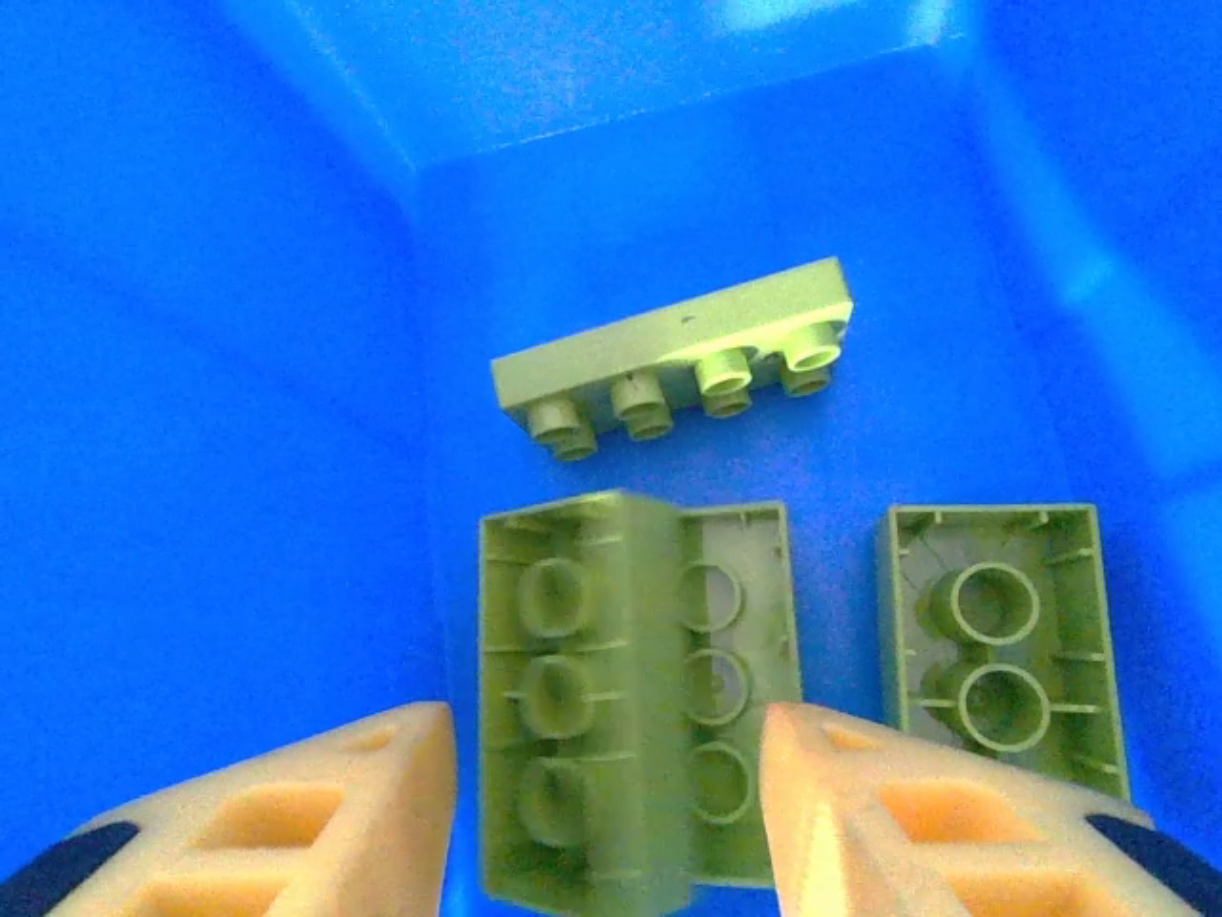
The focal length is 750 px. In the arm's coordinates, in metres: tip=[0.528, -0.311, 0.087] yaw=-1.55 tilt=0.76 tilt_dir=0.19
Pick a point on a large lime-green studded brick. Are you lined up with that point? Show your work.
Large lime-green studded brick: pixel (573, 631)
Where the gripper would land if it went straight down: (631, 732)
Offset right in the image ≈ -0.010 m
Offset up in the image ≈ 0.015 m
Image right, in the arm's axes = (cos(yaw), sin(yaw)) = (cos(-1.55), sin(-1.55)) = (0.021, -1.000)
Image up, in the arm's axes = (-sin(yaw), cos(yaw)) = (1.000, 0.021)
Move = offset right × image right + offset up × image up = -0.010 × (0.021, -1.000) + 0.015 × (1.000, 0.021) = (0.015, 0.010) m
New position = tip + move = (0.528, -0.311) + (0.015, 0.010) = (0.543, -0.301) m
Distance to move = √(0.015² + 0.010²) = 0.018 m
Lined up (within 0.02 m)? 0.018 < 0.02, so yes
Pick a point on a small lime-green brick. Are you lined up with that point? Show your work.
Small lime-green brick: pixel (993, 640)
Where the gripper would land if it went straight down: (631, 732)
Offset right in the image ≈ 0.057 m
Offset up in the image ≈ 0.013 m
Image right, in the arm's axes = (cos(yaw), sin(yaw)) = (cos(-1.55), sin(-1.55)) = (0.021, -1.000)
Image up, in the arm's axes = (-sin(yaw), cos(yaw)) = (1.000, 0.021)
Move = offset right × image right + offset up × image up = 0.057 × (0.021, -1.000) + 0.013 × (1.000, 0.021) = (0.014, -0.057) m
New position = tip + move = (0.528, -0.311) + (0.014, -0.057) = (0.542, -0.368) m
Distance to move = √(0.014² + (-0.057)²) = 0.059 m
Lined up (within 0.02 m)? 0.059 ≥ 0.02, so no
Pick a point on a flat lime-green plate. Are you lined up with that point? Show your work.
Flat lime-green plate: pixel (678, 360)
Where the gripper would land if it went straight down: (631, 732)
Offset right in the image ≈ 0.009 m
Offset up in the image ≈ 0.062 m
Image right, in the arm's axes = (cos(yaw), sin(yaw)) = (cos(-1.55), sin(-1.55)) = (0.021, -1.000)
Image up, in the arm's axes = (-sin(yaw), cos(yaw)) = (1.000, 0.021)
Move = offset right × image right + offset up × image up = 0.009 × (0.021, -1.000) + 0.062 × (1.000, 0.021) = (0.062, -0.008) m
New position = tip + move = (0.528, -0.311) + (0.062, -0.008) = (0.590, -0.319) m
Distance to move = √(0.062² + (-0.008)²) = 0.063 m
Lined up (within 0.02 m)? 0.063 ≥ 0.02, so no
